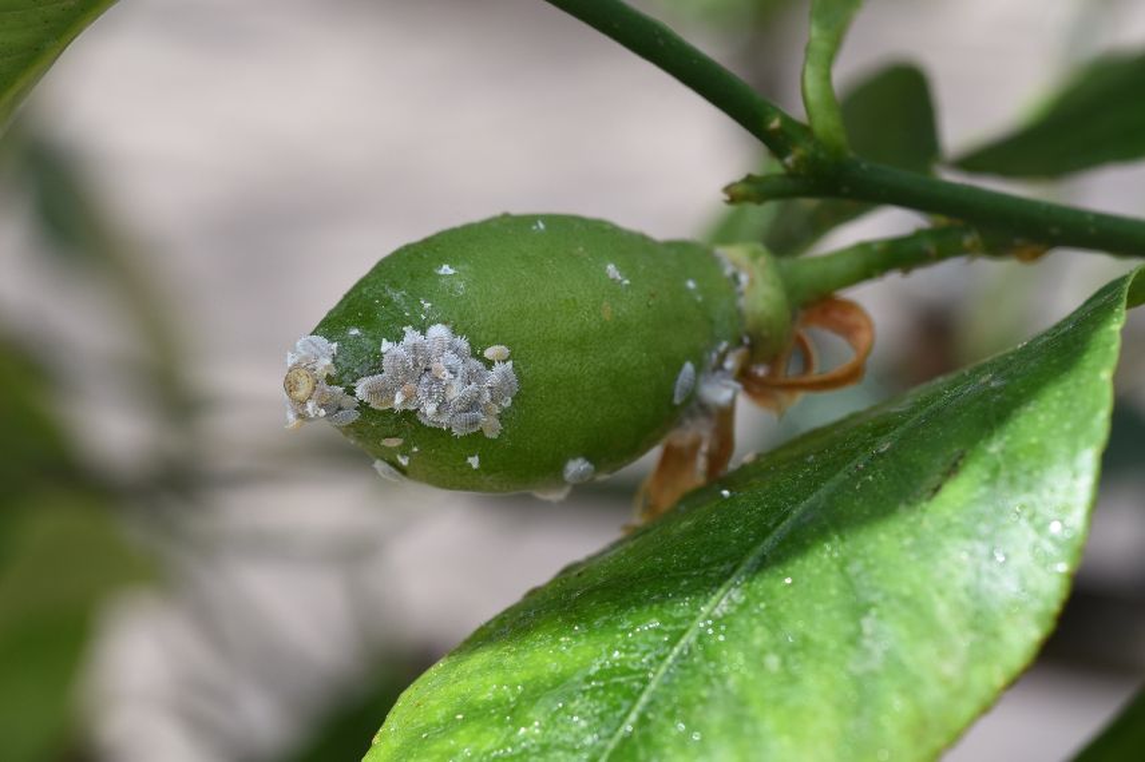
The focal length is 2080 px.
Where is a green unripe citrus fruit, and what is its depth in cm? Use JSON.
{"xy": [518, 352], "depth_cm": 12.5}
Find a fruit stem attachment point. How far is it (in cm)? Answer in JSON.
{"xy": [874, 260], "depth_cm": 14.2}
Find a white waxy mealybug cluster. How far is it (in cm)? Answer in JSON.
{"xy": [440, 383], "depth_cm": 12.2}
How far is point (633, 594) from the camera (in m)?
0.121
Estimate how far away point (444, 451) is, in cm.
12.6
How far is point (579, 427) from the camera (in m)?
0.127
